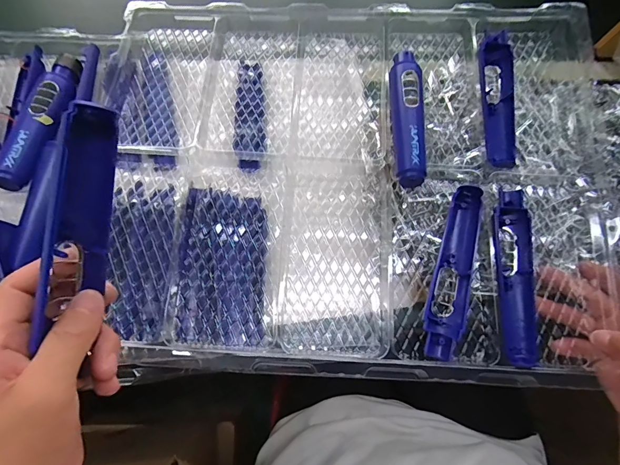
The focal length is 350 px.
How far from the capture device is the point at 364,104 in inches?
16.43

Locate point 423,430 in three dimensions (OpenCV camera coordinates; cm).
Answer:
(13.5, 23.6, 41.8)

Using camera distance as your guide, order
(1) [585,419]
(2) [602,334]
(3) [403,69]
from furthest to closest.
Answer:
(1) [585,419] → (3) [403,69] → (2) [602,334]

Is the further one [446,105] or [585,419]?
[585,419]

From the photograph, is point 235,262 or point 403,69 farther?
point 403,69

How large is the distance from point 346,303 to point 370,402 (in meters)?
0.189

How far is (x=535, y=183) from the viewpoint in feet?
1.299

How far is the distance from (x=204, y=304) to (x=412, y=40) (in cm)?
40.3

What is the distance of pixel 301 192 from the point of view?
38.3cm

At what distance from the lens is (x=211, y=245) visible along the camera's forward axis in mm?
360

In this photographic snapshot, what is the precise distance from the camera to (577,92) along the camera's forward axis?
16.75 inches

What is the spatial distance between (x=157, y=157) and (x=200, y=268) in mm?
144

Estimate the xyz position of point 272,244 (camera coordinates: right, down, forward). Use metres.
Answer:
(-0.039, 0.012, 0.365)

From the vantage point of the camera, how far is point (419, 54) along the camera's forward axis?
430 mm

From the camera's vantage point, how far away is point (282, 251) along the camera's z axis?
14.33 inches

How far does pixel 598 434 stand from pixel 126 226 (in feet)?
2.781

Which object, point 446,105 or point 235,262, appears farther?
point 446,105

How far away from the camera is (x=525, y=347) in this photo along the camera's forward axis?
1.105 ft

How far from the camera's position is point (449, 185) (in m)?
0.392

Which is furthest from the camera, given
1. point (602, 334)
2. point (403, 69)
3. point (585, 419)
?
point (585, 419)

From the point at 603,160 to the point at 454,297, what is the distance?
0.252 meters

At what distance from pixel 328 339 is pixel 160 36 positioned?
42.9cm

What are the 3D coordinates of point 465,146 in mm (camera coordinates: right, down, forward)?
(179, -99, 403)
